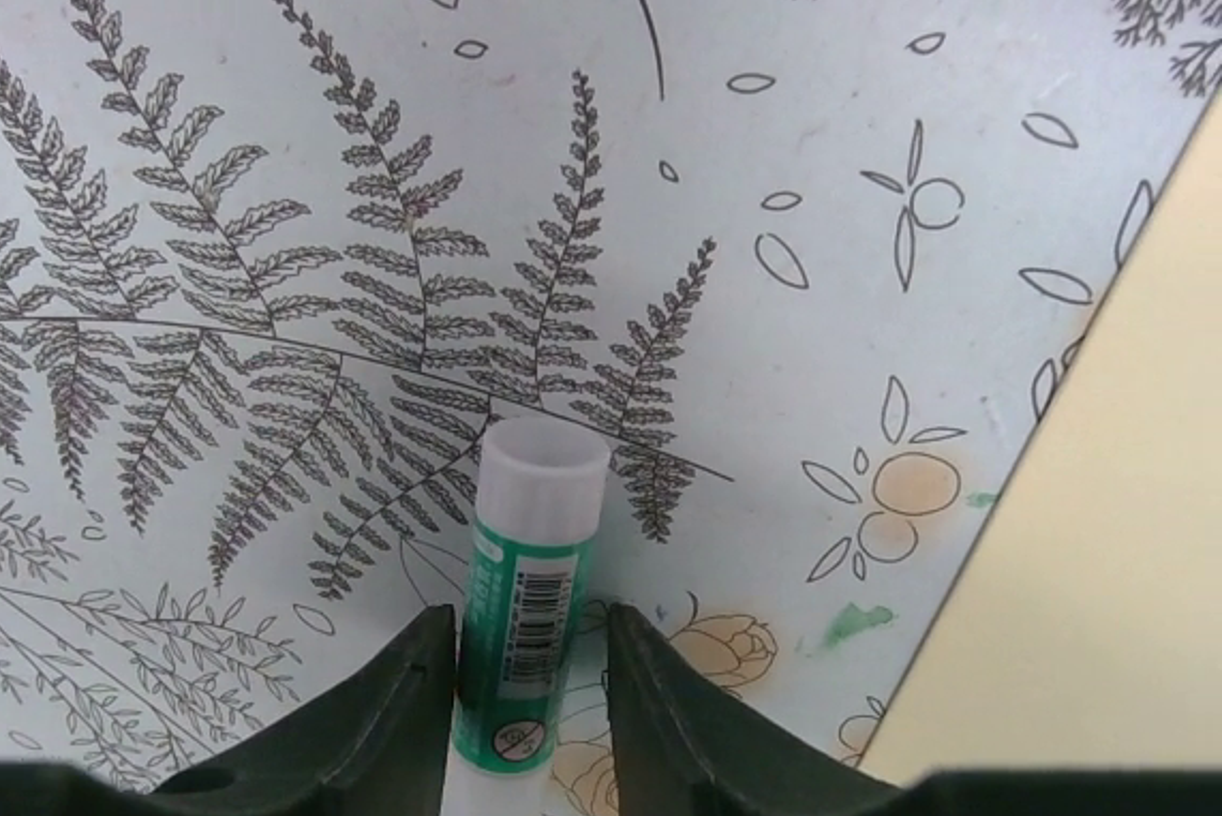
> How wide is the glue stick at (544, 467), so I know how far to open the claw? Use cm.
About 1.8cm
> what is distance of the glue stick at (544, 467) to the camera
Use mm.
About 124mm
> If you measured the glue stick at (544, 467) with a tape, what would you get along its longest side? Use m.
About 0.063m
